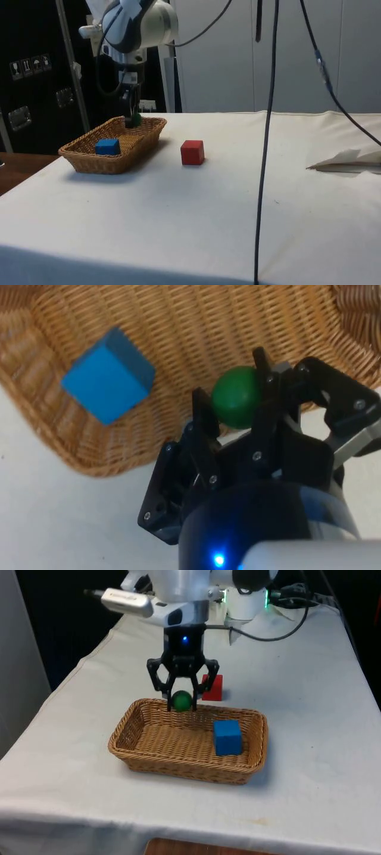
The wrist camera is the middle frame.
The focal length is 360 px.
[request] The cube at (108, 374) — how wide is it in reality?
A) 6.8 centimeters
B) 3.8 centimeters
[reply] A
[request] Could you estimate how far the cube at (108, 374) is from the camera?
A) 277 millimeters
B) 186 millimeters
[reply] A
